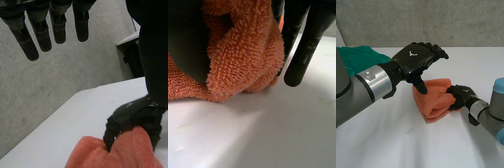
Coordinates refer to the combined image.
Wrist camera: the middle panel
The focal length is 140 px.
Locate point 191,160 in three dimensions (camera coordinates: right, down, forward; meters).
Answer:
(-0.032, 0.040, 0.071)

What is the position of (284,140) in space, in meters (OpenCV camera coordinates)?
(0.020, 0.034, 0.083)

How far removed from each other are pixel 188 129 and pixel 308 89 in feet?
0.376

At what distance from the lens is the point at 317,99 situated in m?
0.125

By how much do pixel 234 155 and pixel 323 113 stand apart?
0.076m

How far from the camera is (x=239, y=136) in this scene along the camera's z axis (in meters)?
0.084

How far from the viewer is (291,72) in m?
0.121

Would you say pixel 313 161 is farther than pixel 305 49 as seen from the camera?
No

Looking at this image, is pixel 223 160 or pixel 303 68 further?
pixel 303 68

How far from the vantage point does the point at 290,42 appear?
0.137 meters

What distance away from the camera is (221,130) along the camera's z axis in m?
0.088

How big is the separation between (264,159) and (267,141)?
1.1 cm

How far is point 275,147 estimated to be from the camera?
7.8cm

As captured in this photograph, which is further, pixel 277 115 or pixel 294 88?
pixel 294 88

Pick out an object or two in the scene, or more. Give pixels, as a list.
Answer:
- towel [245,52]

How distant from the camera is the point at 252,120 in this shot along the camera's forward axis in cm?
9.7

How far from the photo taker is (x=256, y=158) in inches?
2.84

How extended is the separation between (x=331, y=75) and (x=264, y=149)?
0.147 m
